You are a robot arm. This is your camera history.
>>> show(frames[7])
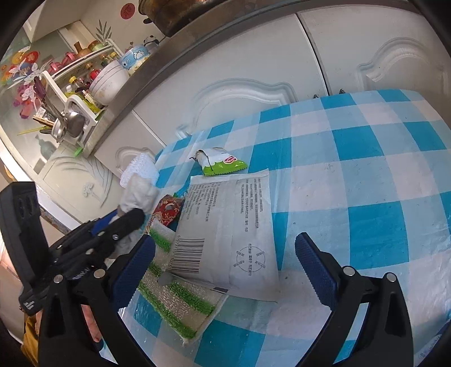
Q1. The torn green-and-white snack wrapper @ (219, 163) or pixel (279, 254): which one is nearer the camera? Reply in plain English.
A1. I'd say pixel (279, 254).

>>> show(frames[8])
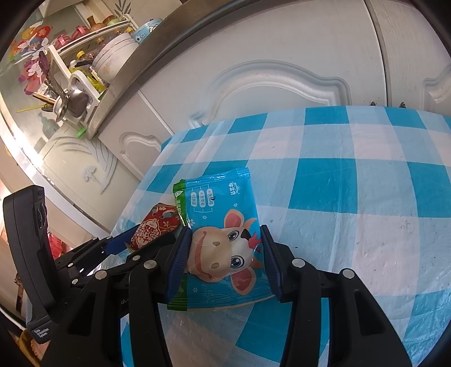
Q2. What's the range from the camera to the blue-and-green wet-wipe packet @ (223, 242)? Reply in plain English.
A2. It's 11.4 cm away.

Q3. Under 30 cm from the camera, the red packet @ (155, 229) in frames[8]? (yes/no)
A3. Yes

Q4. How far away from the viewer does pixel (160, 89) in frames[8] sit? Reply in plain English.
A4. Roughly 27.3 cm.

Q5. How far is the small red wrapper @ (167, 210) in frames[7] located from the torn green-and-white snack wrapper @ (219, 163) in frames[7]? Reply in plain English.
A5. ~9.3 cm

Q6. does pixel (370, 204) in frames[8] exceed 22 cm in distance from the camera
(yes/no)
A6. No

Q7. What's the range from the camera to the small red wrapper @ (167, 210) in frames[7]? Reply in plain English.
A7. The camera is 21.9 cm from the small red wrapper @ (167, 210) in frames[7].

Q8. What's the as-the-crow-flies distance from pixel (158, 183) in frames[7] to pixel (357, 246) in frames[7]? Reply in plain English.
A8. Estimated: 33.8 cm.

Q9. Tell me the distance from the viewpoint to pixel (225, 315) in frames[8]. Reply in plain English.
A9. Roughly 10.0 cm from the viewpoint.

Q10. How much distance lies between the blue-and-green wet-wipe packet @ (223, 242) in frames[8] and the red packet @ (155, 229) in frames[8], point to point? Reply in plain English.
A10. ~8.8 cm

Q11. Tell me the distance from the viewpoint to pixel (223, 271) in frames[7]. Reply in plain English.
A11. Close to 11.0 cm.

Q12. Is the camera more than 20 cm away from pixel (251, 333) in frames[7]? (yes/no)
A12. No

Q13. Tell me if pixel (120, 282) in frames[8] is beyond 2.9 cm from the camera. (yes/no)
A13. Yes

